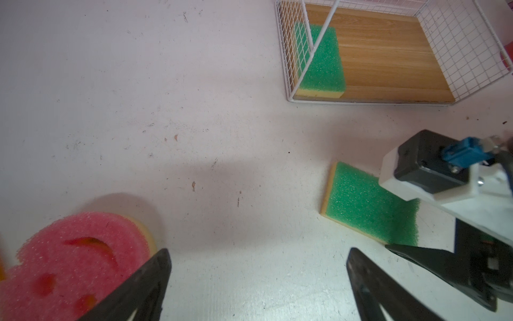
The side offset from the fingertips to the round pink smiley-faced sponge at 75,249 works out to 151mm to the left.
To be level with the round pink smiley-faced sponge at 75,249, the gripper must still advance 38mm.
